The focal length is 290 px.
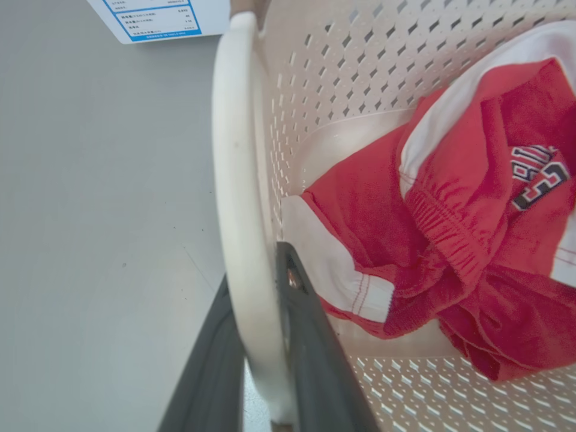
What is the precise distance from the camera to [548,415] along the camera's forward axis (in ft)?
0.533

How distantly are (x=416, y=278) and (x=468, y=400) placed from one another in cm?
8.5

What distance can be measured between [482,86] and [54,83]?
1.039ft

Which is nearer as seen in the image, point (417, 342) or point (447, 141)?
point (447, 141)

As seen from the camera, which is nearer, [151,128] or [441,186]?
[441,186]

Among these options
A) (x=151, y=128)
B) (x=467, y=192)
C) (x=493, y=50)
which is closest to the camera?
(x=467, y=192)

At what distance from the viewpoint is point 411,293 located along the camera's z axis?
17.1 centimetres

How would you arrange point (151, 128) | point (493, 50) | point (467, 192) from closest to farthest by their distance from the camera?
point (467, 192)
point (493, 50)
point (151, 128)

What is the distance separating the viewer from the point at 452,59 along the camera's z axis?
0.196m

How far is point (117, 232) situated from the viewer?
22.4 centimetres

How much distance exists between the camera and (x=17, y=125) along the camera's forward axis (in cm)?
22.9

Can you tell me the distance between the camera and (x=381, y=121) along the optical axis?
227mm

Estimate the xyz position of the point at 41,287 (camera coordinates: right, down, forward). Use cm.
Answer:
(-19.7, 5.7, 21.6)

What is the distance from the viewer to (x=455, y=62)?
198 millimetres

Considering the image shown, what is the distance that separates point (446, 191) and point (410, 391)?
0.128 m

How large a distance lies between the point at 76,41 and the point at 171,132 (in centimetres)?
11.9

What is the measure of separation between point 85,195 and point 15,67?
134 mm

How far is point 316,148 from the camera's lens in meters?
0.227

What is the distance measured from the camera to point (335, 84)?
7.66 inches

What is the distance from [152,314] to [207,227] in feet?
0.263

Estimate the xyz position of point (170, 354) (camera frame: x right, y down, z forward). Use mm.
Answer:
(-91, 108, 217)

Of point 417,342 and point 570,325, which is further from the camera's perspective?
point 417,342

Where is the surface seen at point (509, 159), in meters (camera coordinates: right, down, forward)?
(0.122, -0.031, 0.166)
